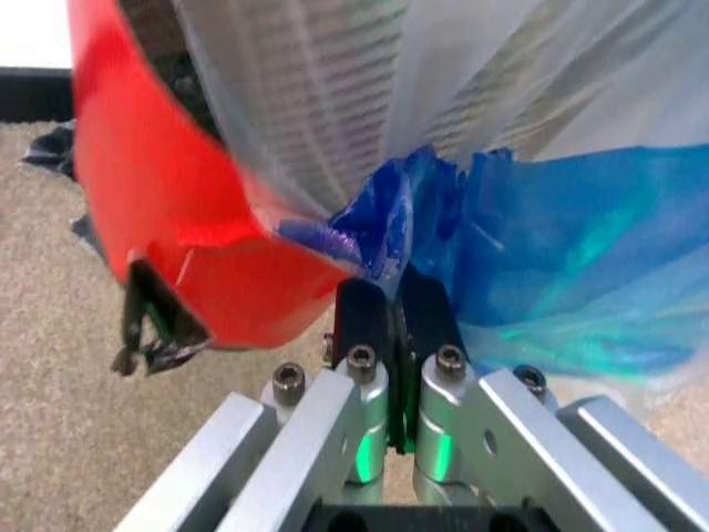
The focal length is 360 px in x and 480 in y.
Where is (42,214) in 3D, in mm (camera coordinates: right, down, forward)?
(-322, -43, 366)

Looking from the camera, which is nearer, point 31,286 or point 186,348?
point 186,348

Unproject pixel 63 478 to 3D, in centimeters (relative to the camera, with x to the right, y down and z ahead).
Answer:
(-22.7, 12.2, 27.8)

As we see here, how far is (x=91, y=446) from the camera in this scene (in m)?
0.292

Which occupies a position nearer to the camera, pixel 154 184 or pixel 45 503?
pixel 154 184

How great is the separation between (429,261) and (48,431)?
13.20 inches

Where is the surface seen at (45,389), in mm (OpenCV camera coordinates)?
(-261, 76, 300)

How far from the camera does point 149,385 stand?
0.325 m

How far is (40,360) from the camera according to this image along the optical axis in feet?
1.011

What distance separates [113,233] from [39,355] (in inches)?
8.35

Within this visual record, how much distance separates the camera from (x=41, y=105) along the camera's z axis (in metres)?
0.402

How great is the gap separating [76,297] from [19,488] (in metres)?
0.127

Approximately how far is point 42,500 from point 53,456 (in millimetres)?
24

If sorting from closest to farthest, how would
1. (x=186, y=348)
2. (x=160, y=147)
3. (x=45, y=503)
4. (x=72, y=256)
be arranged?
(x=160, y=147) → (x=186, y=348) → (x=45, y=503) → (x=72, y=256)

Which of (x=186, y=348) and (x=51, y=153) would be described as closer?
(x=186, y=348)

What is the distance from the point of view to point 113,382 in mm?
317

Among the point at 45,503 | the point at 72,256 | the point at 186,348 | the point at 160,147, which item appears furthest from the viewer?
the point at 72,256

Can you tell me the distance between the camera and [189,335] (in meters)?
0.199

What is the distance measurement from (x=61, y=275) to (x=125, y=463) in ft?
0.526

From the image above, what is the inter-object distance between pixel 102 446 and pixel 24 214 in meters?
0.209

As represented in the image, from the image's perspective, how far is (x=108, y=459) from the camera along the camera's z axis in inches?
11.47

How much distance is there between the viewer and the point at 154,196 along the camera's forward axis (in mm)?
148

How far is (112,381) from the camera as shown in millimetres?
318
